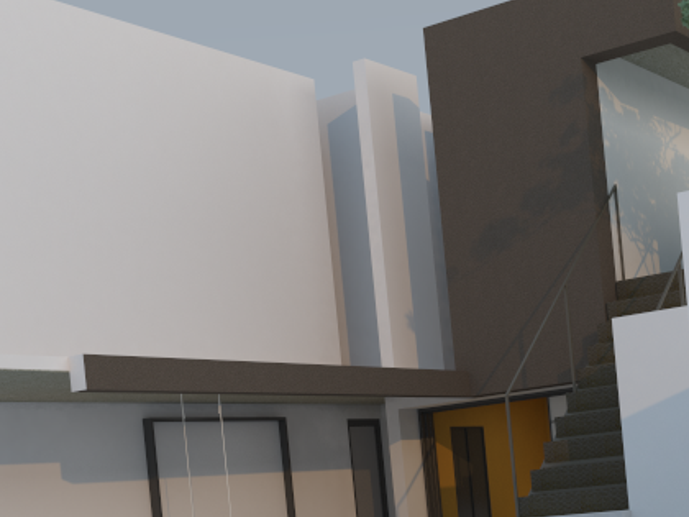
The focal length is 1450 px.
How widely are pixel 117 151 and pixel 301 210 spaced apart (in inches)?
104

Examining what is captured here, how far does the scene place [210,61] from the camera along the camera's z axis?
1545cm

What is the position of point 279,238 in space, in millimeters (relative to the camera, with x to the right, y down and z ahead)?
(-679, -192, 15796)

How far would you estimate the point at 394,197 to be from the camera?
1618 cm

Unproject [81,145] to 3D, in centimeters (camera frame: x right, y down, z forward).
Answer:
(-237, -98, 1379)

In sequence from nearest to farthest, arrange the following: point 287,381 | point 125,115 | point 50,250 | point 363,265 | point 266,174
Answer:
1. point 287,381
2. point 50,250
3. point 125,115
4. point 266,174
5. point 363,265

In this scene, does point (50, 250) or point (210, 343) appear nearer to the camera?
point (50, 250)

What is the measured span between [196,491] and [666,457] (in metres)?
5.04

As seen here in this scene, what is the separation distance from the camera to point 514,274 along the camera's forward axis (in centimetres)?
1443

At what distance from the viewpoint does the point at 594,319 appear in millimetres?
13840

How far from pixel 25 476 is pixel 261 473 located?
3012 millimetres

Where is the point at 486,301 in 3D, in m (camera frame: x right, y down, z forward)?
(1.42, 0.42, 14.61)

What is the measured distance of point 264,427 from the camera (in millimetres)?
15003

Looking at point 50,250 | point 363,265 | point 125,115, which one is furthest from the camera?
point 363,265

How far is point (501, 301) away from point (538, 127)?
171 cm

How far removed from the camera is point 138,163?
564 inches

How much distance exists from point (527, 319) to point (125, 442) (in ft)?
13.3

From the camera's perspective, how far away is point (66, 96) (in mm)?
13770

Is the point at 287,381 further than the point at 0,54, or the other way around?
the point at 0,54

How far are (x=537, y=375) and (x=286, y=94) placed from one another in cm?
437

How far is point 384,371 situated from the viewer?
13525 mm

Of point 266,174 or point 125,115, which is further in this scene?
point 266,174

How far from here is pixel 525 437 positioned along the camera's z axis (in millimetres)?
17544
